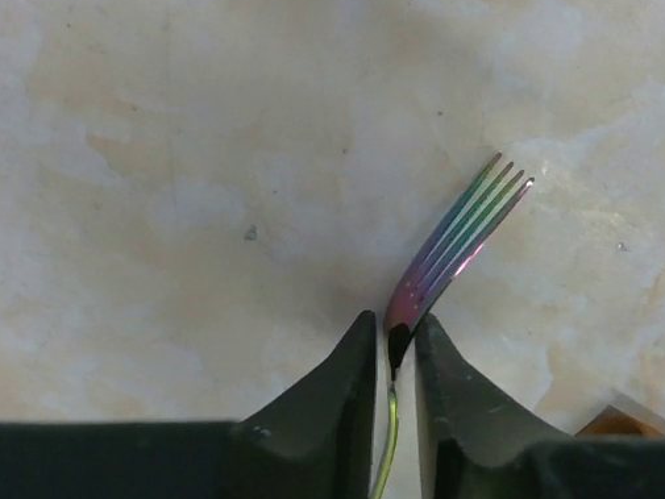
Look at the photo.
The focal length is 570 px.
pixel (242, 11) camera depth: 133 millimetres
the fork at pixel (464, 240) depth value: 140 millimetres
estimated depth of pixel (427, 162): 136 millimetres
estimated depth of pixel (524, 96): 128 millimetres
